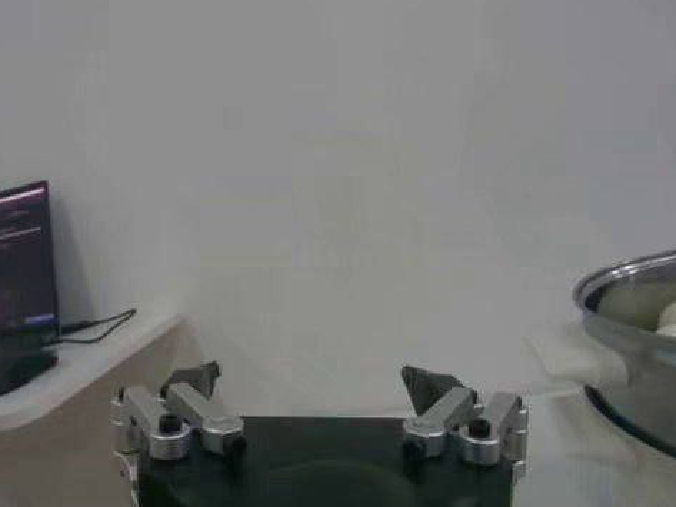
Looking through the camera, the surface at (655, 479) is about 323 millimeters away.
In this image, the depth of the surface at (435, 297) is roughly 714 millimeters.
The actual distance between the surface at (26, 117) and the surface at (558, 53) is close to 842 millimeters.
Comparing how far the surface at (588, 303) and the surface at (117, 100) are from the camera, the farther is the surface at (117, 100).
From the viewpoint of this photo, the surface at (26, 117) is 767 millimeters away.
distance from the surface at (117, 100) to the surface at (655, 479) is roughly 811 millimeters
